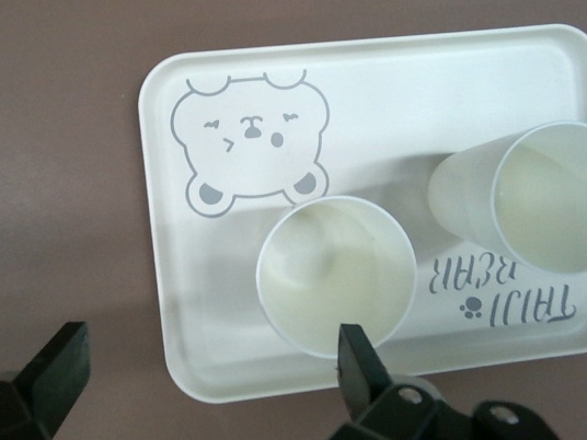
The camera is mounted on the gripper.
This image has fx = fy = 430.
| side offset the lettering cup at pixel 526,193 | right 20 cm |
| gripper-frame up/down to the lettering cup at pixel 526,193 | up 5 cm |
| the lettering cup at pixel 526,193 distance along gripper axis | 11 cm |
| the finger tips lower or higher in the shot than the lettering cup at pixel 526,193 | lower |
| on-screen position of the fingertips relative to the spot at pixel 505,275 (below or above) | below |
